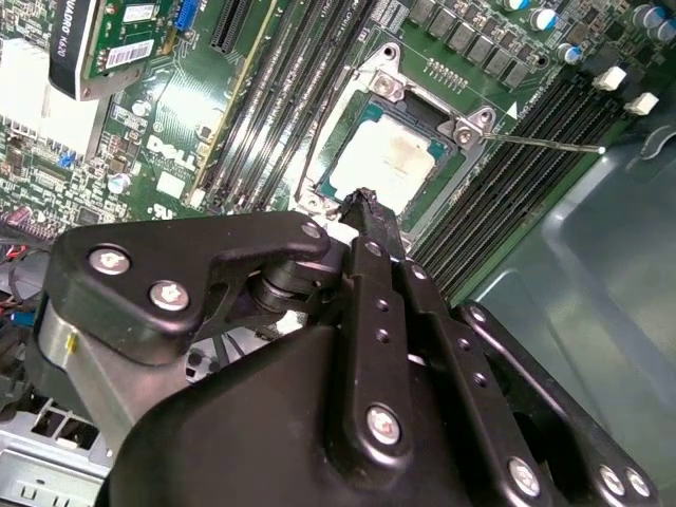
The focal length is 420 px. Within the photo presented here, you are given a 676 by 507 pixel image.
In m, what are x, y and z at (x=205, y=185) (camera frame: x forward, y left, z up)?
(0.217, 0.068, 0.034)

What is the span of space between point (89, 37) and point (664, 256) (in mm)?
219

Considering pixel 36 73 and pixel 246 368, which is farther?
pixel 36 73

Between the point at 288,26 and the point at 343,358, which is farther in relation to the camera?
the point at 288,26

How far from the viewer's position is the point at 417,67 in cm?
19.3

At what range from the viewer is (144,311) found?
68 millimetres

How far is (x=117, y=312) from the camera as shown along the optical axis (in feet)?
0.219

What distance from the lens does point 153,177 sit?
0.228m

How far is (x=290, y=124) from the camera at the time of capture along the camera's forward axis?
20.7cm

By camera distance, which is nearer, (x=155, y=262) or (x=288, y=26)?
(x=155, y=262)

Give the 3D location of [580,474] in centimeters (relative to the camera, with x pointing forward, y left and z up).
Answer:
(8.2, -4.8, -4.4)

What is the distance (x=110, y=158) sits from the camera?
0.222 m

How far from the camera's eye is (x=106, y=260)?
73 millimetres

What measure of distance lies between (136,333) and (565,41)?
208 mm

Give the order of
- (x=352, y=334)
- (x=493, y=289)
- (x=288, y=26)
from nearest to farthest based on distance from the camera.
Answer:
1. (x=352, y=334)
2. (x=288, y=26)
3. (x=493, y=289)

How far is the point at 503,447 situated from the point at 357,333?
0.105 feet

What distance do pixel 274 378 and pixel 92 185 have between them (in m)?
0.210

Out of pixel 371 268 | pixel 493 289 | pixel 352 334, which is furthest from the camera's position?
pixel 493 289

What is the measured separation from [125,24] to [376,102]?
0.108 m

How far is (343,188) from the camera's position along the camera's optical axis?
217mm

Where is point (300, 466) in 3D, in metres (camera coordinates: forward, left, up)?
(0.061, 0.005, -0.031)

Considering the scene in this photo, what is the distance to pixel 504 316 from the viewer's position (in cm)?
22.7

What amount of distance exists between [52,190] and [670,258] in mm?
301
